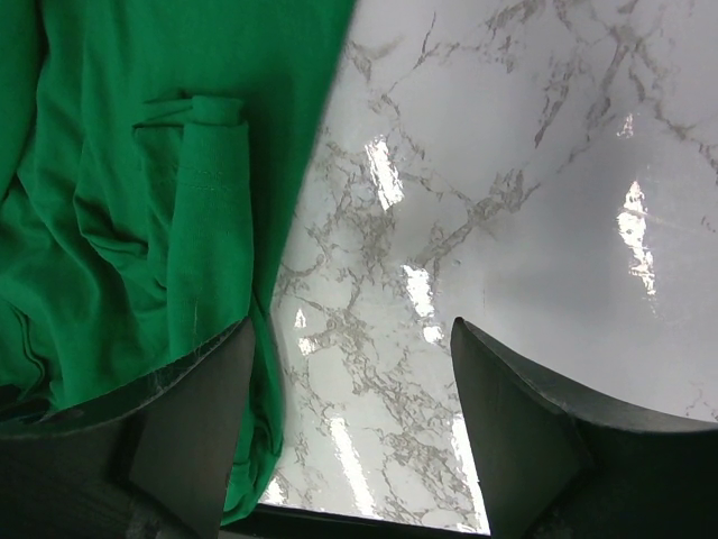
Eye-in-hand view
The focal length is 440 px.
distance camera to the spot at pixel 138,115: 19.2 centimeters.
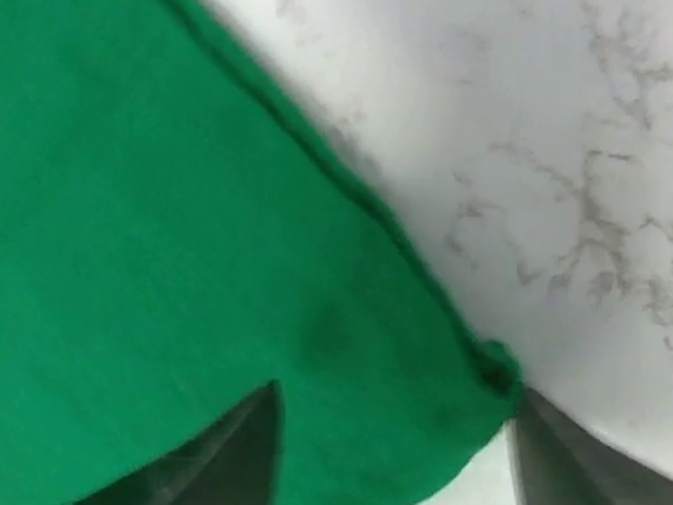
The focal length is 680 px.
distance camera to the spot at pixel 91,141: 16.5 centimeters.
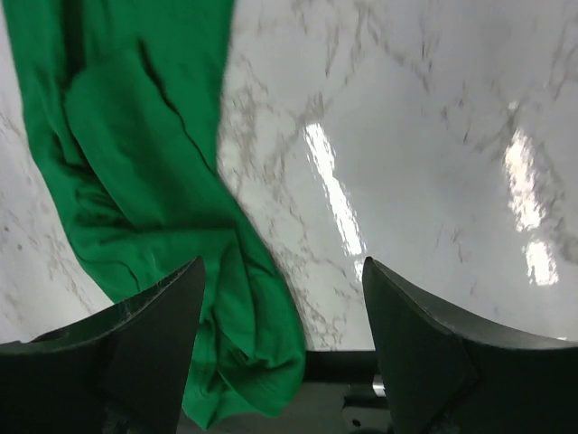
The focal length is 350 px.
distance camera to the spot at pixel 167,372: 10.1 centimeters.
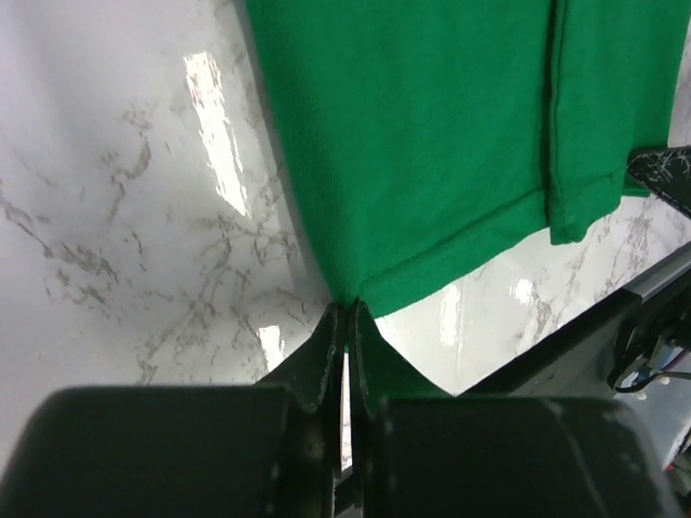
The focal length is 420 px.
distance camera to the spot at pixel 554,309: 25.6 centimeters.
